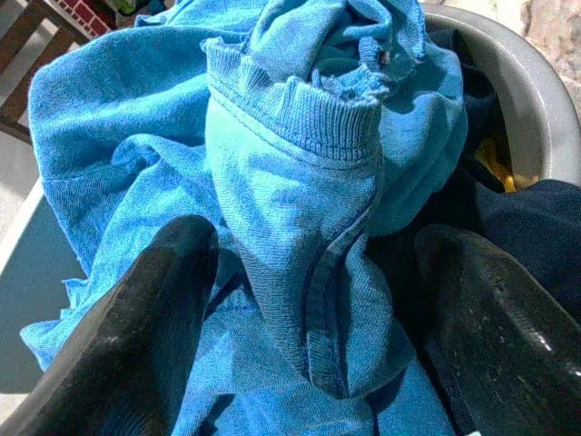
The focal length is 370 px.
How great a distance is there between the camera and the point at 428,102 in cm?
14.2

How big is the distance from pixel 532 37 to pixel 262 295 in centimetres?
107.1

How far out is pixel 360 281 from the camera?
82mm

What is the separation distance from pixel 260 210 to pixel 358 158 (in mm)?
25

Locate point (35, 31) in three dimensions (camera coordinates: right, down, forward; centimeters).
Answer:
(-67.3, -49.6, 95.3)

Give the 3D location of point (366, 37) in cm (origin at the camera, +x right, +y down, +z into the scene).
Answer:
(2.7, -6.6, 13.1)

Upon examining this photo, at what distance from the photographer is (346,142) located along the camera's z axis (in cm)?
7.8

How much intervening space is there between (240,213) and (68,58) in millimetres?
101

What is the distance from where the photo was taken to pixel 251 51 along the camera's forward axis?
0.380 ft

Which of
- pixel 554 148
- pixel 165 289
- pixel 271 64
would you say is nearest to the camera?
pixel 165 289

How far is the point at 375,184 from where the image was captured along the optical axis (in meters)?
0.084

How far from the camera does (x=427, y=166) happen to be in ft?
0.447

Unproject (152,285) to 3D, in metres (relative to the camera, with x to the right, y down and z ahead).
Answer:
(-0.025, 0.012, 0.066)

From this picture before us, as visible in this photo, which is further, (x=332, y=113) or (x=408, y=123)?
(x=408, y=123)

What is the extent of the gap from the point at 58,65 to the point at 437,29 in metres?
0.226

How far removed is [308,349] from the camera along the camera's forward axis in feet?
0.261

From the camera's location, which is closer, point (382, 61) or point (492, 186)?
point (382, 61)

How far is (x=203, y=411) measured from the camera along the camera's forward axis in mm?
119

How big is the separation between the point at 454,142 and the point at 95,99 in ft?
0.475

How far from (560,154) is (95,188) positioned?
196 millimetres

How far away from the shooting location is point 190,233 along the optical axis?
85 mm

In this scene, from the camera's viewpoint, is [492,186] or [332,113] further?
[492,186]

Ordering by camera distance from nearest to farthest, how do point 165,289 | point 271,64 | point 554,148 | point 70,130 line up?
point 165,289 < point 271,64 < point 70,130 < point 554,148
